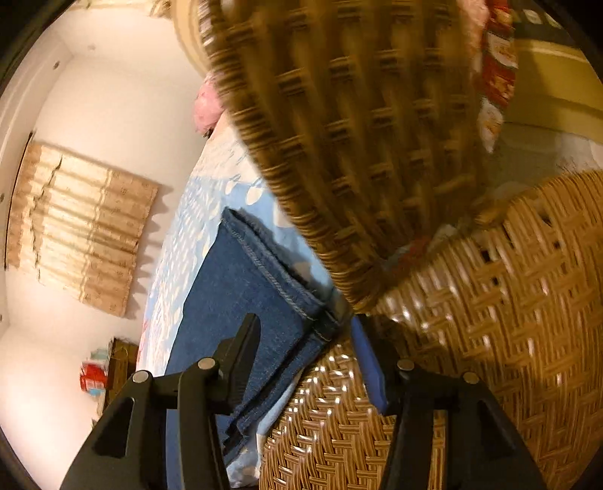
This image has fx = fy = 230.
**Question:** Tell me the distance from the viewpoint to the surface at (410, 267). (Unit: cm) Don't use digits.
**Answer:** eleven centimetres

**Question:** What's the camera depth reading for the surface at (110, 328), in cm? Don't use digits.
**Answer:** one hundred eighty-one centimetres

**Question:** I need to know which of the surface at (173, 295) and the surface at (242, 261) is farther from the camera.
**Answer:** the surface at (173, 295)

